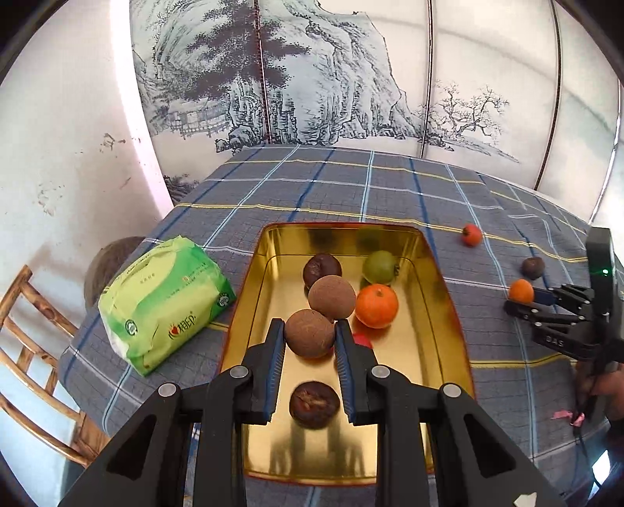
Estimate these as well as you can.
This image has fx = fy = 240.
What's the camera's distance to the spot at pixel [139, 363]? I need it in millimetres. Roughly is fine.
~166 mm
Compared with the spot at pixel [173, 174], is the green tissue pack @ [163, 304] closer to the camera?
Yes
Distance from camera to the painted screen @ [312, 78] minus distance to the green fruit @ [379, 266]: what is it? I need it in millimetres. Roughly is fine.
~306 mm
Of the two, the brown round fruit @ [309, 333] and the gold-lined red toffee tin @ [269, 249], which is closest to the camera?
The brown round fruit
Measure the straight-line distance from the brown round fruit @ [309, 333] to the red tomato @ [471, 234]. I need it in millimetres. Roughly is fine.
~297 mm
